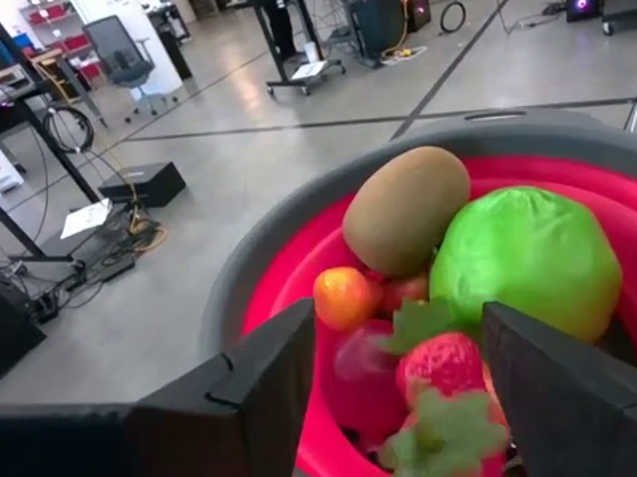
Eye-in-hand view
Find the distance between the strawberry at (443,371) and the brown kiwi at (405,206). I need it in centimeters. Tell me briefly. Somewhere around 8.3cm.
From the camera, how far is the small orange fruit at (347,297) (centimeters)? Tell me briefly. Approximately 19.6cm.
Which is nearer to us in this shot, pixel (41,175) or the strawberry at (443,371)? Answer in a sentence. The nearer one is the strawberry at (443,371).
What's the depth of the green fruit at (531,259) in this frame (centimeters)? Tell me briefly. Maybe 15.0cm.
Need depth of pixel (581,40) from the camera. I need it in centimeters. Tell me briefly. Maybe 287.7cm.
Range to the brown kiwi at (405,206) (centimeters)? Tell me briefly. 19.7cm or so.
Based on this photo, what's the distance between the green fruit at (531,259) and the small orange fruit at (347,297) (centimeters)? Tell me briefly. About 8.2cm.
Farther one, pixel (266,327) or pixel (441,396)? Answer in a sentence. Pixel (441,396) is the more distant one.
